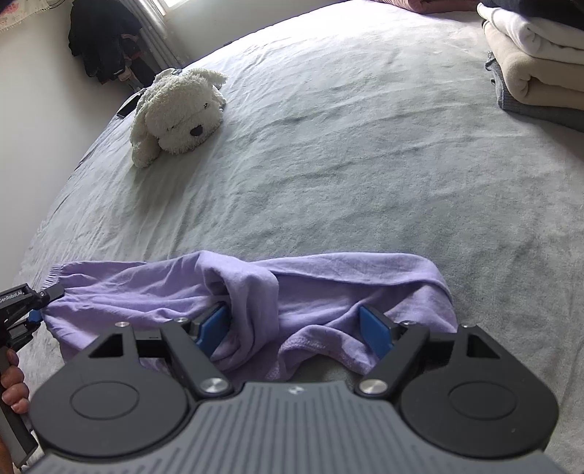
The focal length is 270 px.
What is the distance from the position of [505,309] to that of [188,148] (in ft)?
1.448

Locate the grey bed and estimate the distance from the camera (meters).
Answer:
[328,164], 0.247 meters

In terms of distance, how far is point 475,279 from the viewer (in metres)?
0.137

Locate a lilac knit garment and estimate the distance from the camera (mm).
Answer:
(328, 288), 150 mm

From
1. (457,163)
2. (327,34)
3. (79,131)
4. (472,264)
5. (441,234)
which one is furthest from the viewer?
(79,131)

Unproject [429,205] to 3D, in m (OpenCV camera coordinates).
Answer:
(0.098, -0.027, 0.179)

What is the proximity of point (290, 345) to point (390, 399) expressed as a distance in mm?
81

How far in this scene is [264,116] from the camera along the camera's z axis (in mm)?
353

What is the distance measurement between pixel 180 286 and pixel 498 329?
21.3 centimetres

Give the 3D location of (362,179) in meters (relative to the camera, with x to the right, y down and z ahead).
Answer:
(0.058, -0.053, 0.219)

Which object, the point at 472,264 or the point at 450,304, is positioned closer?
the point at 450,304

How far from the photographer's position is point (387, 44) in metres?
0.385

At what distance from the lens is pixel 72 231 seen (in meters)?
0.469

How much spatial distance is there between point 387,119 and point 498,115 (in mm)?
128

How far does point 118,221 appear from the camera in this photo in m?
0.367

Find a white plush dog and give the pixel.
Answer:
(175, 113)

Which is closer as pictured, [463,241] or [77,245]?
[463,241]

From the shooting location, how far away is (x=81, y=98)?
145.0 centimetres

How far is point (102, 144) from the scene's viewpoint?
0.929m

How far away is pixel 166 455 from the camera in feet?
0.110
